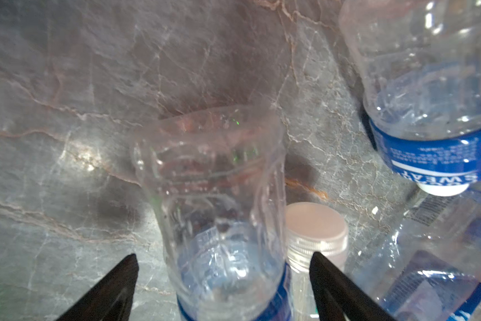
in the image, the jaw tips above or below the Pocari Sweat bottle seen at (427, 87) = below
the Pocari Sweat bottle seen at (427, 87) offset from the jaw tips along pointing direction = 2.6 cm
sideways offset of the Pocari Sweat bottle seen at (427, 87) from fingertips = right by 9.2 cm
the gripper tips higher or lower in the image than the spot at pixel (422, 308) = higher
